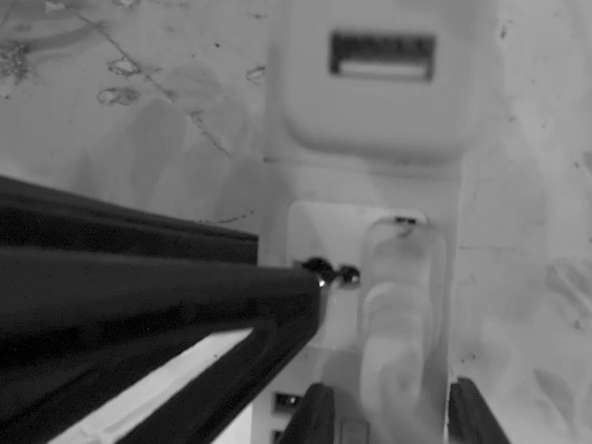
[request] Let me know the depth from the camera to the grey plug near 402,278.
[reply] 79mm
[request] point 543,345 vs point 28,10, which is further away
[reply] point 28,10
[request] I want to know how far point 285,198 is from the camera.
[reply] 100mm
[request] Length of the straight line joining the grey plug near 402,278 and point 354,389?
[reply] 35mm
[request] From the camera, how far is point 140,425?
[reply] 89mm
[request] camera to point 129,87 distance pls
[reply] 146mm
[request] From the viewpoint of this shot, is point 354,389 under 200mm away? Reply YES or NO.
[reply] YES
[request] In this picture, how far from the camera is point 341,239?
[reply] 96mm
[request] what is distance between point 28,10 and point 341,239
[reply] 137mm
